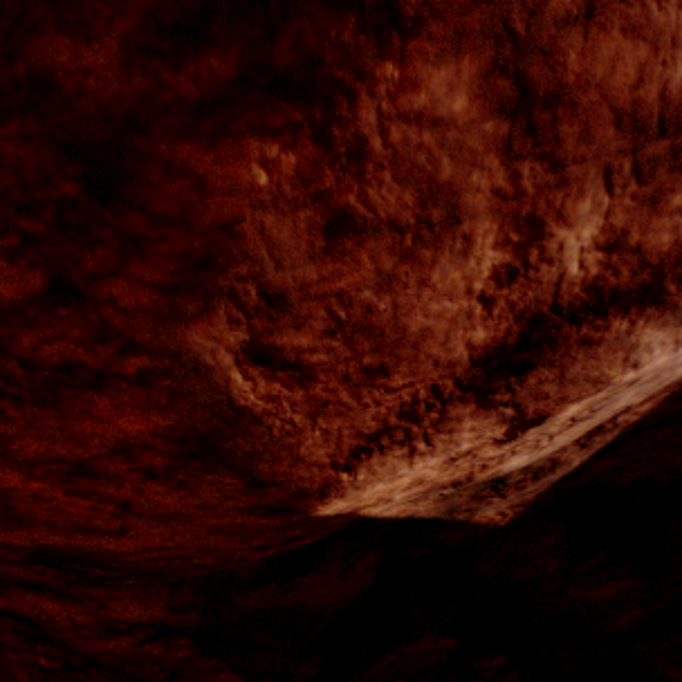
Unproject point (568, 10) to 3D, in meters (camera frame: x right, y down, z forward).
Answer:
(0.55, -0.78, 2.06)

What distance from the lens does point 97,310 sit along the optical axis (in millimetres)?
2255

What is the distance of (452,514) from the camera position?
403 centimetres

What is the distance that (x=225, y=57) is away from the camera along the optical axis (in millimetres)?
1954

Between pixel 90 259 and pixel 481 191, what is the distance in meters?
1.16

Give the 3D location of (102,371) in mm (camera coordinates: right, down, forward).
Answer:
(-806, 108, 2376)

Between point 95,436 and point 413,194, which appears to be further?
point 95,436

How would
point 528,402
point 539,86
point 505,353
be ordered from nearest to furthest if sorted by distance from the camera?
point 539,86
point 505,353
point 528,402

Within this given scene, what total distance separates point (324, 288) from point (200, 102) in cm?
63

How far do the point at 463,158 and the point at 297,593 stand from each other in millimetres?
2685

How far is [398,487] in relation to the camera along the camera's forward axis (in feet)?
10.7

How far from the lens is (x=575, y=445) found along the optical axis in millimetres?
3891

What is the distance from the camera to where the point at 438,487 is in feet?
11.9

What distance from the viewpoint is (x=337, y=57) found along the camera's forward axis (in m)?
1.99

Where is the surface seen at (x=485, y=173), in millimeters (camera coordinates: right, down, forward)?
(398, -445, 2237)

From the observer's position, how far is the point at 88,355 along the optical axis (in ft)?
7.64

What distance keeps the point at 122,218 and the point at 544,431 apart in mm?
2121

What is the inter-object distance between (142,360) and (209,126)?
0.76 metres

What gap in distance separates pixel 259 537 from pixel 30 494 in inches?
41.5

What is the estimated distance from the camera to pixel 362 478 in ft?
9.62

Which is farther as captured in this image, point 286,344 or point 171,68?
point 286,344

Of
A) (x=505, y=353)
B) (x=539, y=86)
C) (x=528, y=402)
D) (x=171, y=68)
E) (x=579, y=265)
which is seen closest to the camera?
(x=171, y=68)

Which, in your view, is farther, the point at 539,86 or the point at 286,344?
the point at 286,344
